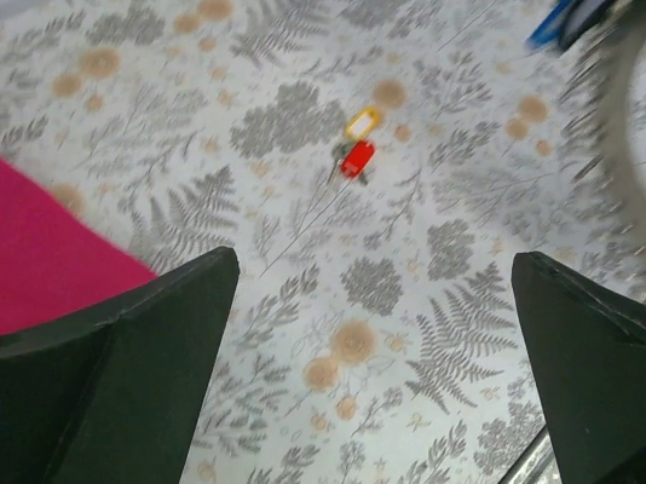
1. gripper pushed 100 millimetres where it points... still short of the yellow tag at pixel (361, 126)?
yep
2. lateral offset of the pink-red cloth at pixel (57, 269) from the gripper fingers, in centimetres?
left 28.1
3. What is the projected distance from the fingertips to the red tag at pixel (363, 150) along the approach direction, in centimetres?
28.8
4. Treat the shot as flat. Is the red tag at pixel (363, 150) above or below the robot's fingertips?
above
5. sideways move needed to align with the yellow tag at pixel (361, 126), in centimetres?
left 2.1
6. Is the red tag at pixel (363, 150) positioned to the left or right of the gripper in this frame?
left
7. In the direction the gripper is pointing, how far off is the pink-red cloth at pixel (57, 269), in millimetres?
133
